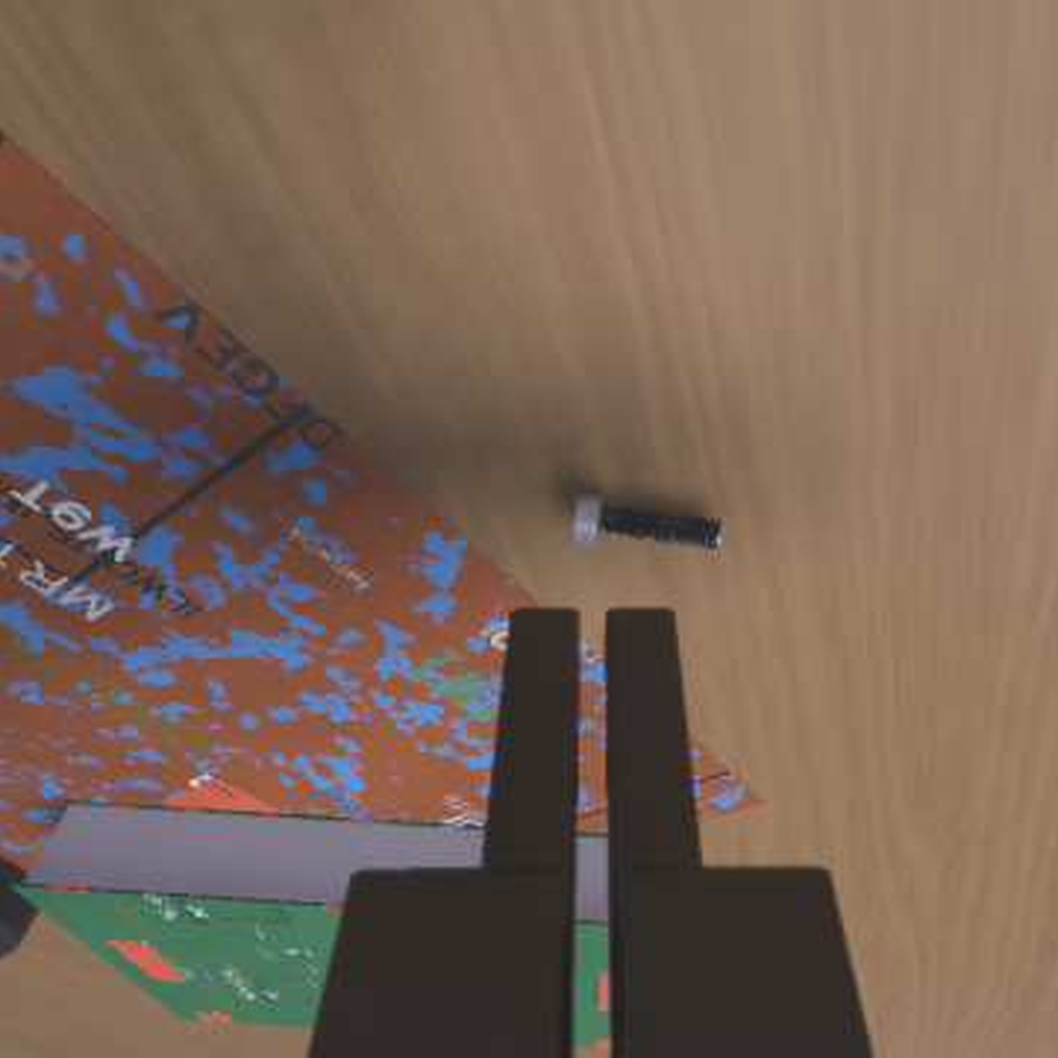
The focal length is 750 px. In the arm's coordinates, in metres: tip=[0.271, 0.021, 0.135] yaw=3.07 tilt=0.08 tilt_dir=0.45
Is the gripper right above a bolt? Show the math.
Bolt: pixel (636, 524)
Going straight down, the gripper lands at: (606, 468)
Offset right in the image ~ 0.005 m
Offset up in the image ~ -0.007 m
Image right, in the arm's axes = (cos(yaw), sin(yaw)) = (cos(3.07), sin(3.07)) = (-0.997, 0.072)
Image up, in the arm's axes = (-sin(yaw), cos(yaw)) = (-0.072, -0.997)
Move = offset right * image right + offset up * image up = 0.005 * (-0.997, 0.072) + (-0.007) * (-0.072, -0.997) = (-0.004, 0.007) m
Goal = tip + move = (0.271, 0.021) + (-0.004, 0.007) = (0.267, 0.028) m
Distance to move = sqrt((-0.004)**2 + 0.007**2) = 0.008 m
Lined up (within 0.02 m)? 0.008 < 0.02, so yes
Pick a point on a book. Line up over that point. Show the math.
Book: pixel (260, 903)
Going straight down, the gripper lands at: (606, 468)
Offset right in the image ~ -0.097 m
Offset up in the image ~ -0.144 m
Image right, in the arm's axes = (cos(yaw), sin(yaw)) = (cos(3.07), sin(3.07)) = (-0.997, 0.072)
Image up, in the arm's axes = (-sin(yaw), cos(yaw)) = (-0.072, -0.997)
Move = offset right * image right + offset up * image up = -0.097 * (-0.997, 0.072) + (-0.144) * (-0.072, -0.997) = (0.107, 0.137) m
Goal = tip + move = (0.271, 0.021) + (0.107, 0.137) = (0.378, 0.158) m
Distance to move = sqrt(0.107**2 + 0.137**2) = 0.174 m
Already lined up (within 0.02 m)? 0.174 >= 0.02, so no
